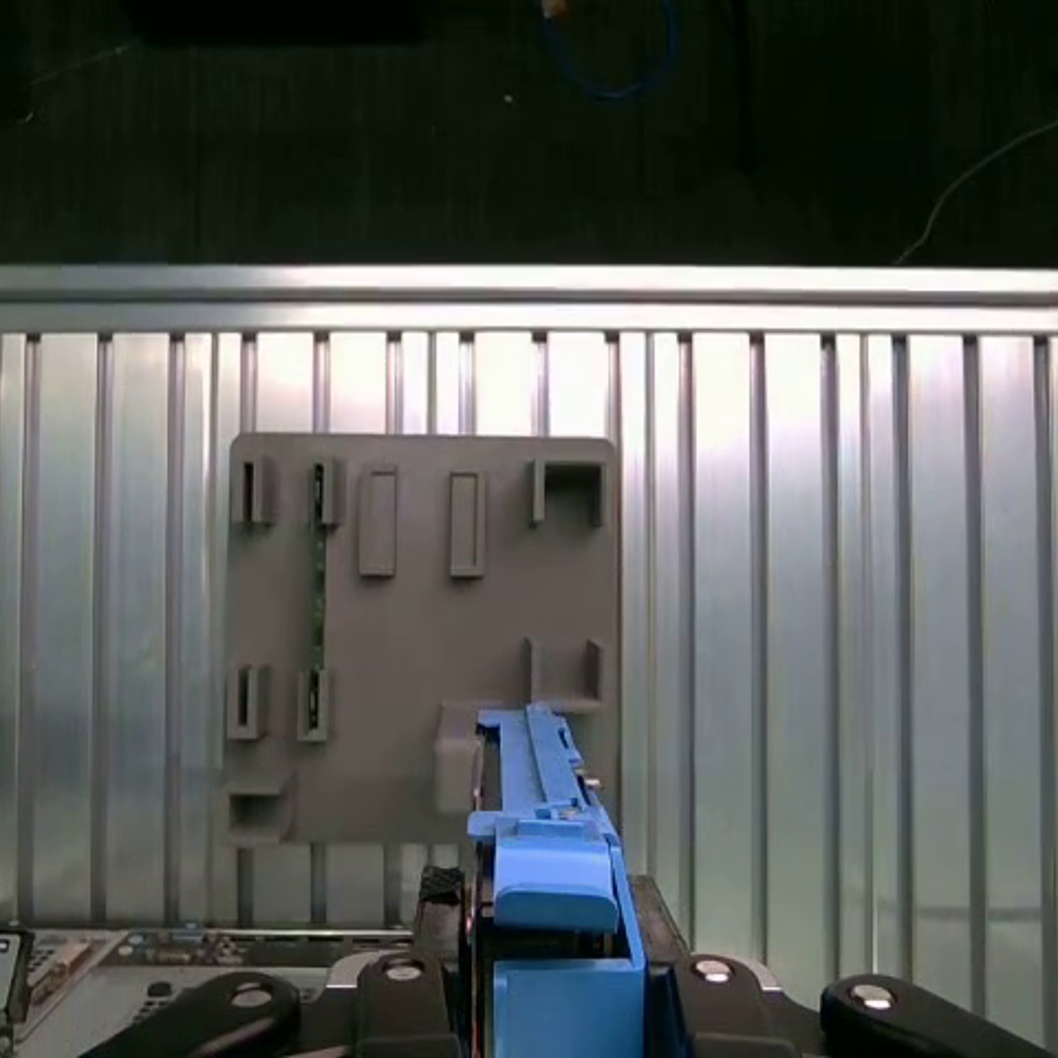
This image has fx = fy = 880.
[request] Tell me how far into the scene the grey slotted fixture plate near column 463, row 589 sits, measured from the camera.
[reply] 18 inches.
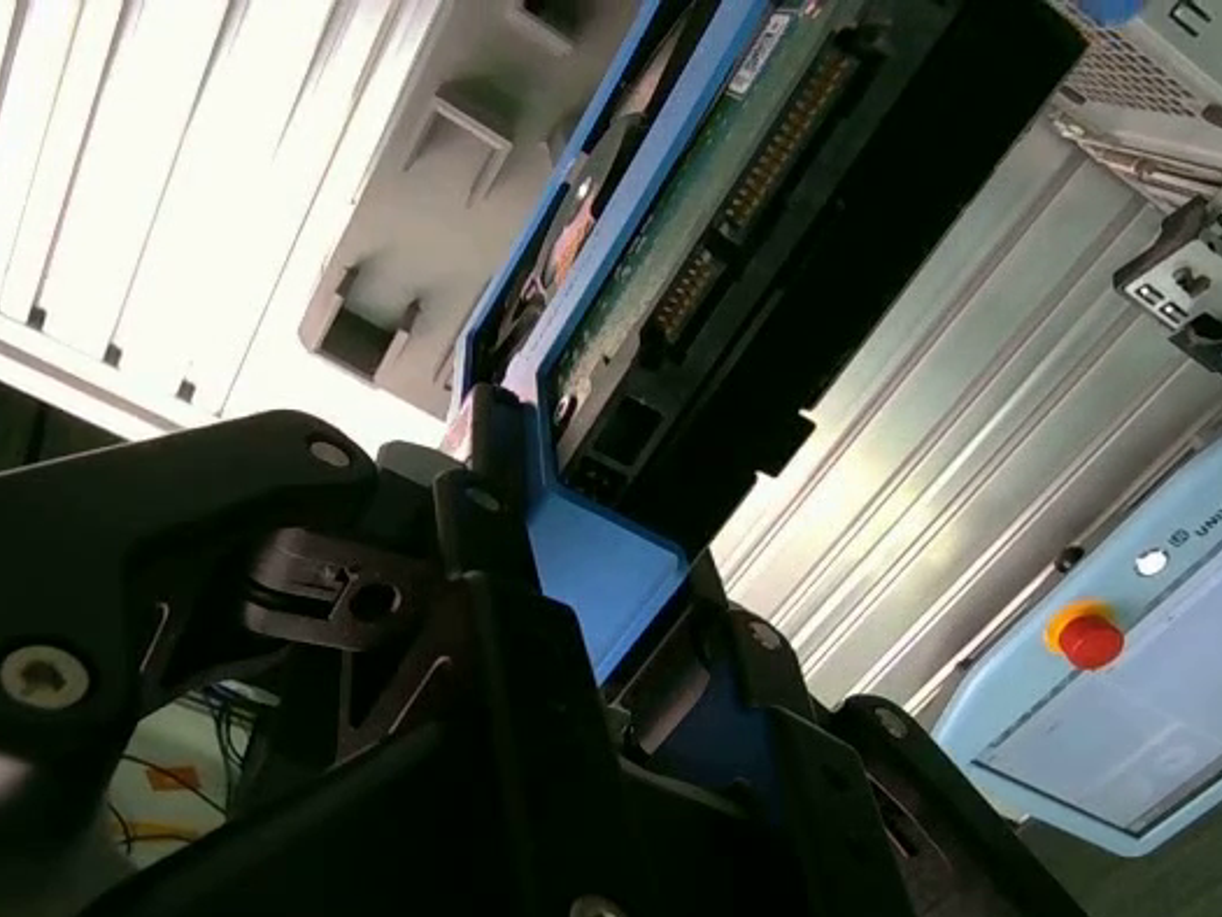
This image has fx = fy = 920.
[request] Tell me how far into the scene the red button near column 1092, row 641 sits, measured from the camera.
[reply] 19 inches.
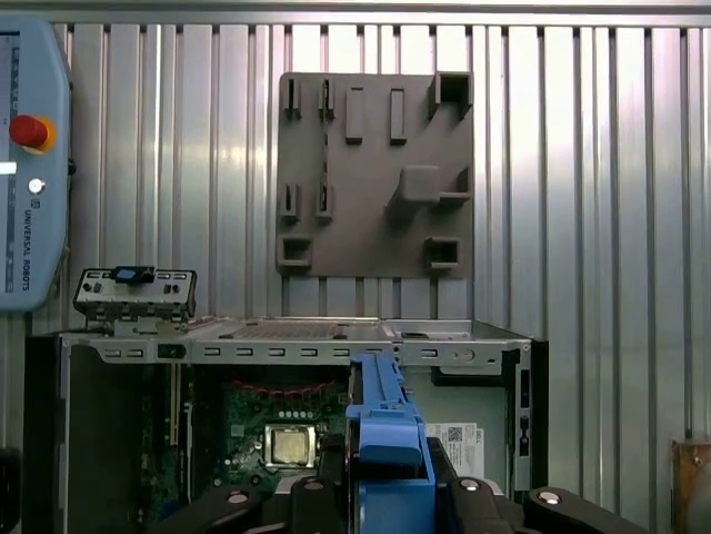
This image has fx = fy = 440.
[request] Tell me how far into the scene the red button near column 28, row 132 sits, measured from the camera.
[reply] 16 inches.
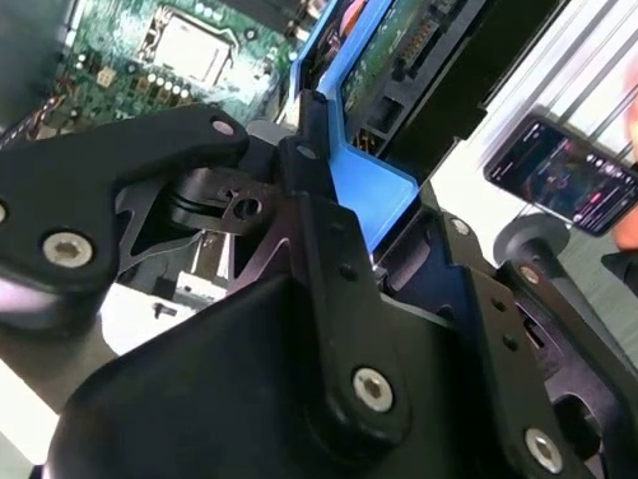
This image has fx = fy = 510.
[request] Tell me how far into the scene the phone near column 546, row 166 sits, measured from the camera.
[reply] 19 inches.
